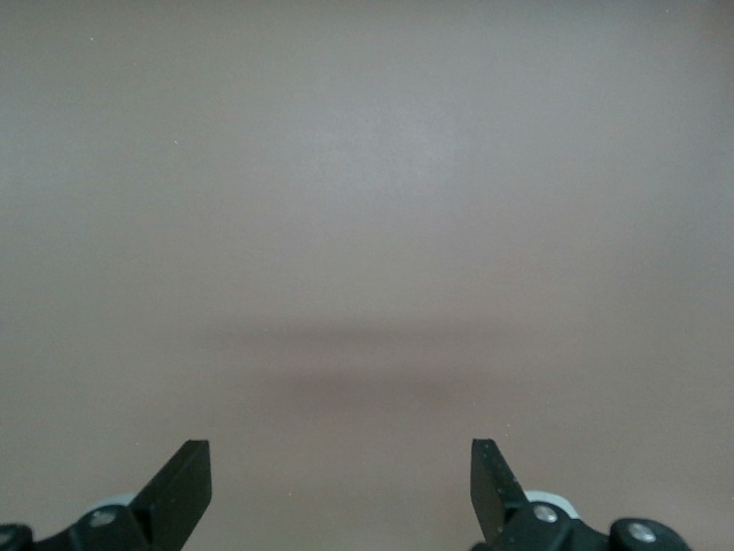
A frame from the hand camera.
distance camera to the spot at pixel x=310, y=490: 66.5 centimeters
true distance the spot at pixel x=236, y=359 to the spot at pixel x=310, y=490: 22.7 centimeters
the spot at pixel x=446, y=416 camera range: 64.4 centimeters
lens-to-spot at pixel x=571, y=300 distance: 61.9 centimeters
